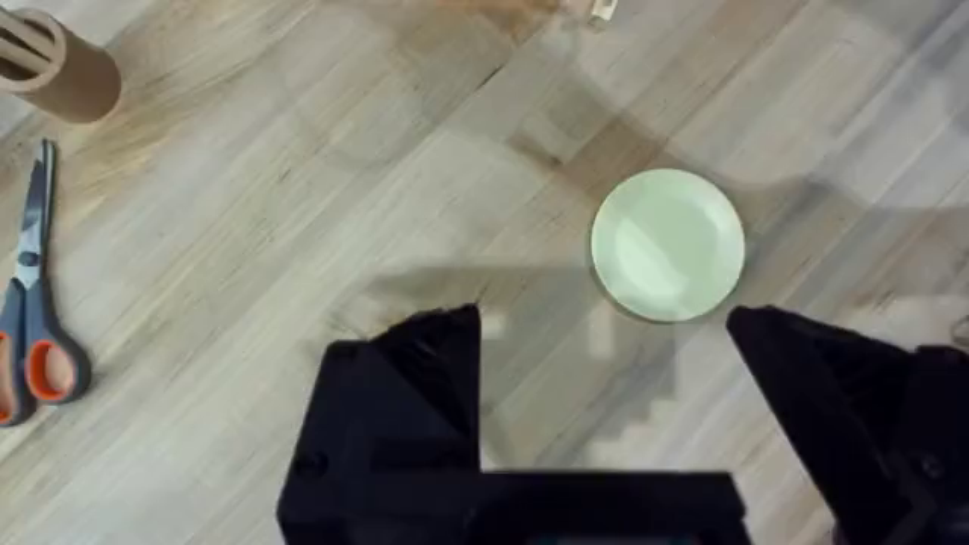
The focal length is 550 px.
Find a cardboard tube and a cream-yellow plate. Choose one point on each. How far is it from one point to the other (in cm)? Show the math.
Cardboard tube: at (76, 90), depth ≈ 39.0 cm
Cream-yellow plate: at (668, 229), depth ≈ 41.6 cm
Offset in the image plane ≈ 43.9 cm
Depth offset = 41.6 - 39.0 = 2.6 cm
Total distance = √(offset in the image plane² + depth offset²) = √(43.9² + 2.6²) = 44.0 cm
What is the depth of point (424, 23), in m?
0.433
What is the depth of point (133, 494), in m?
0.396
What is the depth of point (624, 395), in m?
0.408
